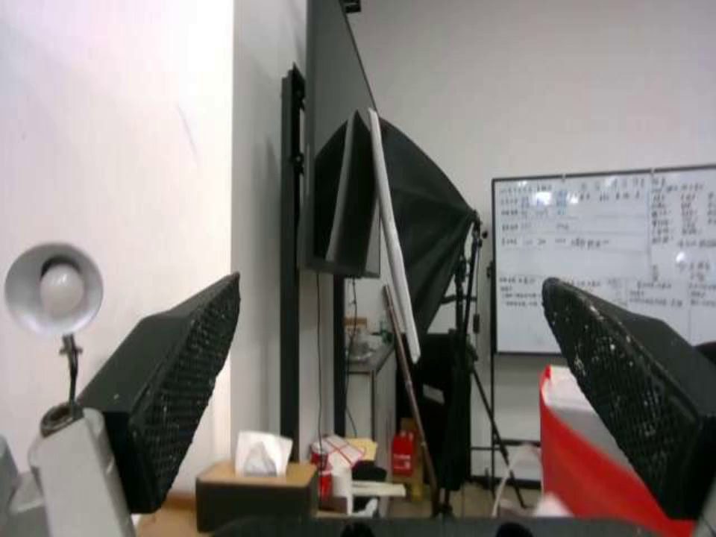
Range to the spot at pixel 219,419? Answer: 0.827 metres
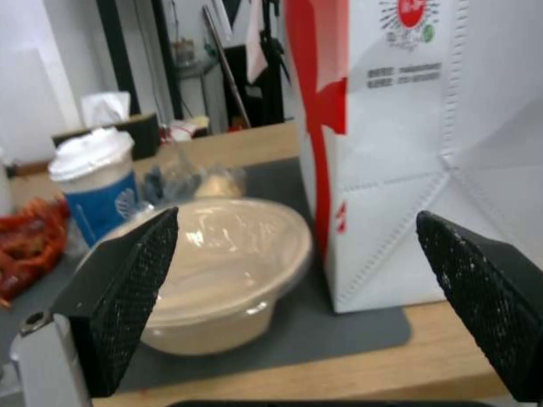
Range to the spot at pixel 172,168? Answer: 0.615 metres
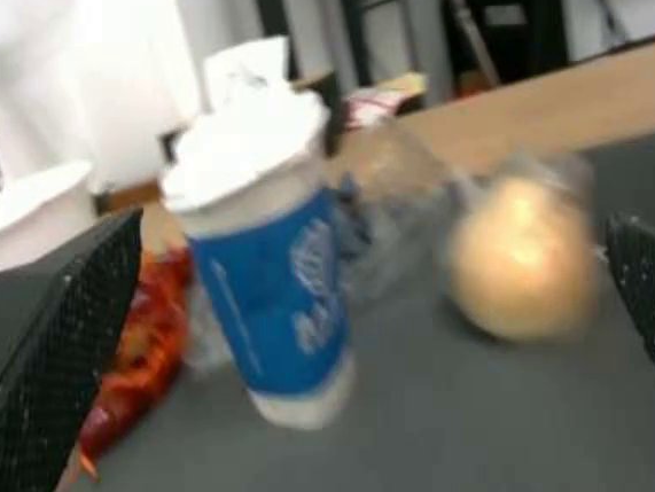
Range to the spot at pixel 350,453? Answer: 0.299 metres
